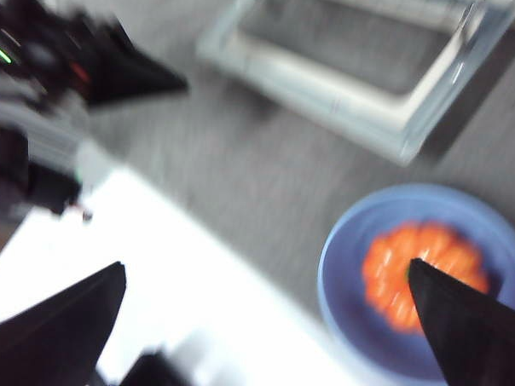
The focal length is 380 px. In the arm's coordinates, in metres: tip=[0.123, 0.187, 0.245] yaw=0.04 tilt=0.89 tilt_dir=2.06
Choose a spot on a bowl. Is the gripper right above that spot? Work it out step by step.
Bowl: at (349, 318)
Spot straight below the gripper: (387, 313)
Error right in the image ~ -0.032 m
Error up in the image ~ -0.001 m
Image right, in the arm's axes = (cos(yaw), sin(yaw)) = (cos(0.04), sin(0.04)) = (0.999, 0.040)
Image up, in the arm's axes = (-sin(yaw), cos(yaw)) = (-0.040, 0.999)
Move = error right * image right + error up * image up = -0.032 * (0.999, 0.040) + (-0.001) * (-0.040, 0.999) = (-0.032, -0.002) m
Target = tip + move = (0.123, 0.187) + (-0.032, -0.002) = (0.091, 0.185) m
Distance to move = sqrt((-0.032)**2 + (-0.002)**2) = 0.032 m
Lined up (within 0.02 m)? 0.032 >= 0.02, so no
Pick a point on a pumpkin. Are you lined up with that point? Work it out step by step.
Pumpkin: at (388, 276)
Spot straight below the gripper: (387, 313)
Error right in the image ~ 0.004 m
Error up in the image ~ 0.025 m
Image right, in the arm's axes = (cos(yaw), sin(yaw)) = (cos(0.04), sin(0.04)) = (0.999, 0.040)
Image up, in the arm's axes = (-sin(yaw), cos(yaw)) = (-0.040, 0.999)
Move = error right * image right + error up * image up = 0.004 * (0.999, 0.040) + 0.025 * (-0.040, 0.999) = (0.003, 0.025) m
Target = tip + move = (0.123, 0.187) + (0.003, 0.025) = (0.126, 0.212) m
Distance to move = sqrt(0.003**2 + 0.025**2) = 0.025 m
Lined up (within 0.02 m)? 0.025 >= 0.02, so no
